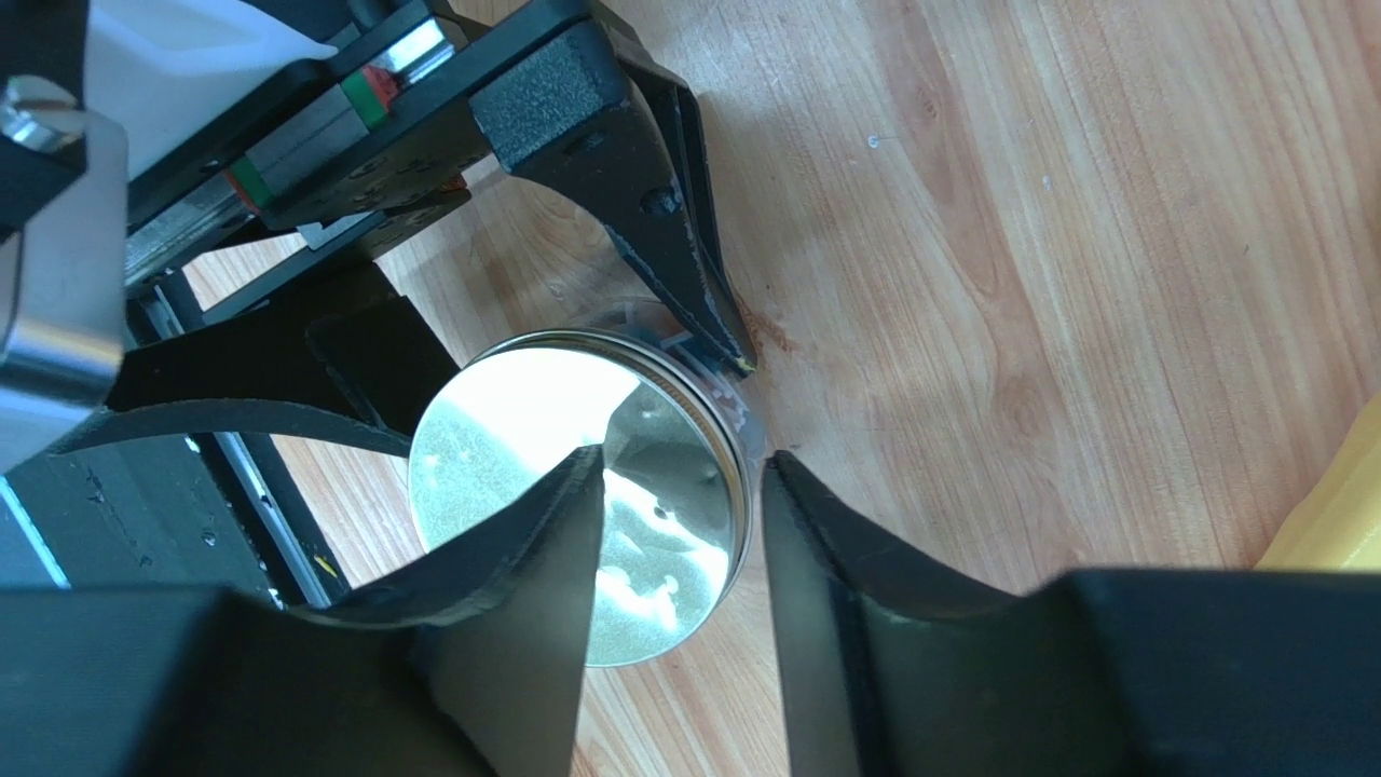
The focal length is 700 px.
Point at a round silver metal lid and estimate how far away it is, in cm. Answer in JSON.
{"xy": [534, 403], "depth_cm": 15.7}
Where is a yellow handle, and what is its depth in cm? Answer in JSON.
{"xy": [1330, 530], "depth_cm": 15.4}
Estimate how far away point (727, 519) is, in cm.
15.5
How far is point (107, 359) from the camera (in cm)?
6.9
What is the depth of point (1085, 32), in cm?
16.6
